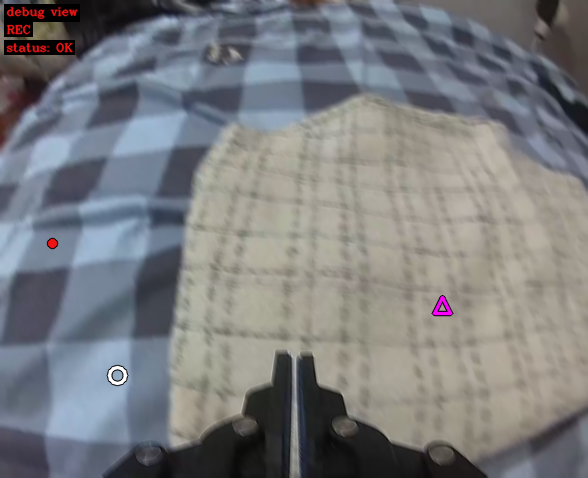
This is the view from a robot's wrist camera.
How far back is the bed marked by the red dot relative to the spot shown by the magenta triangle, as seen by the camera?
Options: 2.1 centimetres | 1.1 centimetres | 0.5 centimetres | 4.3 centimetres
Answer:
4.3 centimetres
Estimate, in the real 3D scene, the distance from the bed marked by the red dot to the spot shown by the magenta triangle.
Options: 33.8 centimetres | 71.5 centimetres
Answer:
33.8 centimetres
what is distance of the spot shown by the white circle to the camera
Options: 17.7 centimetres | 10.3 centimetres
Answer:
17.7 centimetres
